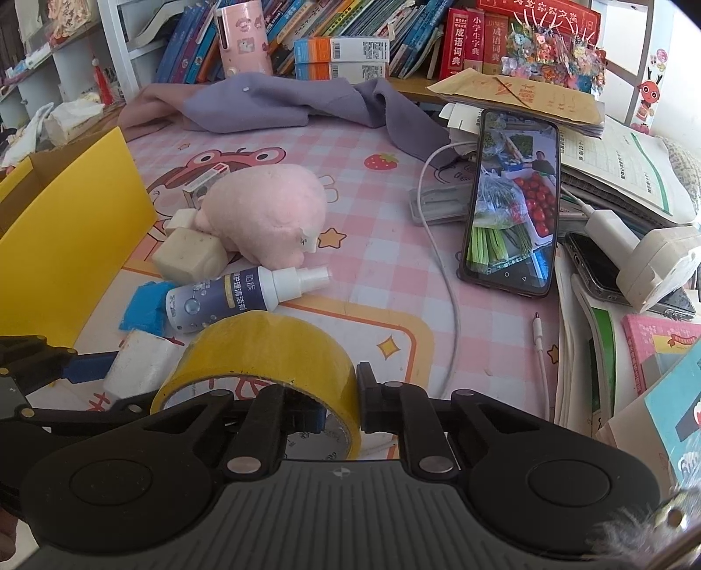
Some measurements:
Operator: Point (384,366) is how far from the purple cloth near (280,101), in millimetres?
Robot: Approx. 401 millimetres.
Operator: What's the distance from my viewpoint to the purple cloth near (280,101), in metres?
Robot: Approx. 0.410 metres.
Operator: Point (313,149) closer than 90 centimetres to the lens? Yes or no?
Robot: Yes.
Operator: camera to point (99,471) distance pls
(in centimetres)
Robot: Approx. 4.2 centimetres.
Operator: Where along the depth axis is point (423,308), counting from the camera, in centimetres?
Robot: Approx. 22.9 centimetres.
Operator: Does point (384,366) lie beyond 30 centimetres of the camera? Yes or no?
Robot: No.
